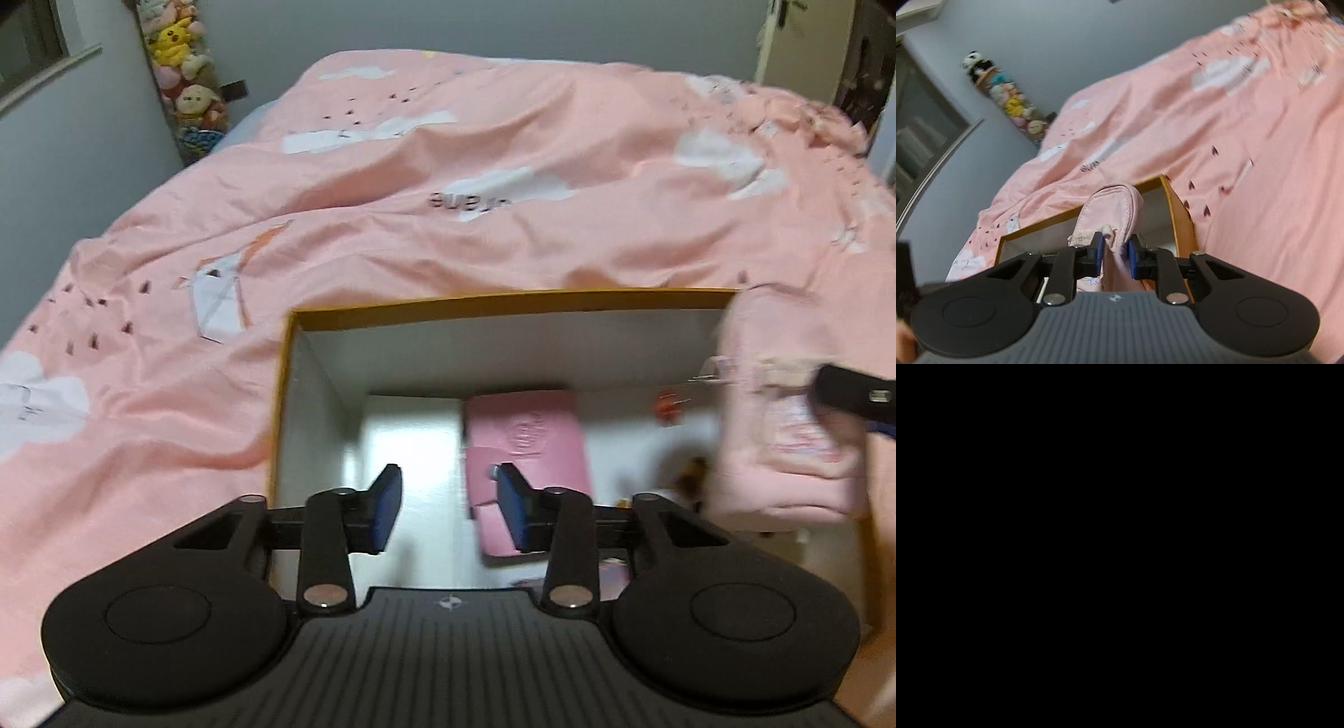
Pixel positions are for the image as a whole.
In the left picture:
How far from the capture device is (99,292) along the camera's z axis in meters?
0.292

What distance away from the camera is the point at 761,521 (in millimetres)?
124

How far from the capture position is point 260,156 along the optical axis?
0.392m

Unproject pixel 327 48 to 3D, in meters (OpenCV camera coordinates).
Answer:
(-0.516, -1.386, 1.300)

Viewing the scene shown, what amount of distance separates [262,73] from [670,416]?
6.661ft

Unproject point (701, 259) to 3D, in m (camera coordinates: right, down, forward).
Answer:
(0.242, -0.112, 0.337)

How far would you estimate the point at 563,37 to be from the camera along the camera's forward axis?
124.0 cm

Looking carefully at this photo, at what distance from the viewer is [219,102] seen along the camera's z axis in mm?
1377

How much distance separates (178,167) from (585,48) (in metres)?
1.905

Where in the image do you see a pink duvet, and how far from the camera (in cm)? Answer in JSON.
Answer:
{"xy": [448, 186], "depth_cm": 40.3}

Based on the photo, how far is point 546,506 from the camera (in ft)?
0.339

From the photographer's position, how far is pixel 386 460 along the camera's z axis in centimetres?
24.1

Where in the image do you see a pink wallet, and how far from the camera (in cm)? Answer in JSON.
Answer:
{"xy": [524, 441], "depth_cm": 24.6}

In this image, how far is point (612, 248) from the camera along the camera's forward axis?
0.322 m

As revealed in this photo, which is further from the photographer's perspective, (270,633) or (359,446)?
(359,446)

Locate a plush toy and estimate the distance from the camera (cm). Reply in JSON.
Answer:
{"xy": [692, 470], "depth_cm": 25.1}

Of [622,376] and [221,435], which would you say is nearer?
[221,435]

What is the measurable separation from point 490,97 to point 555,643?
21.79 inches

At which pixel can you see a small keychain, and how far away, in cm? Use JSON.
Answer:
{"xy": [670, 403], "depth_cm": 26.4}

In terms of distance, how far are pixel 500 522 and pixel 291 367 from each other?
14.1 cm

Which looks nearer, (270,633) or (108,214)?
(270,633)

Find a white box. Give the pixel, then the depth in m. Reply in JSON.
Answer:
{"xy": [408, 441], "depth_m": 0.247}
